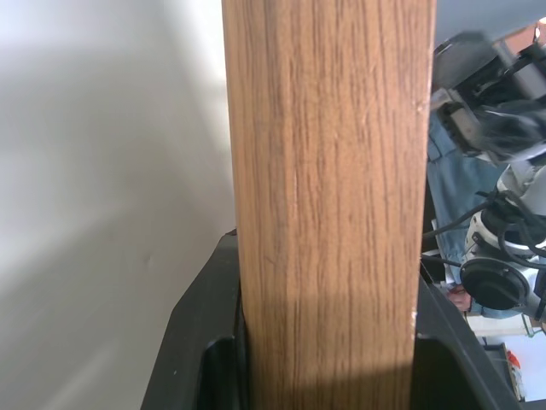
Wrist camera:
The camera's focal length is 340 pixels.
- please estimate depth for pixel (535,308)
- ~303 millimetres
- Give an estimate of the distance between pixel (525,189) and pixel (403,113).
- ~294 millimetres
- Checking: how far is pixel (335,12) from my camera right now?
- ~50 millimetres
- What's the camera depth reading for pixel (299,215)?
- ~53 millimetres
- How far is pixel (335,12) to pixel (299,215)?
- ~31 millimetres
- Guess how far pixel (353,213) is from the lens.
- ~53 millimetres
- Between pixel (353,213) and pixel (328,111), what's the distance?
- ~16 millimetres
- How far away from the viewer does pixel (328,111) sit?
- ~51 millimetres
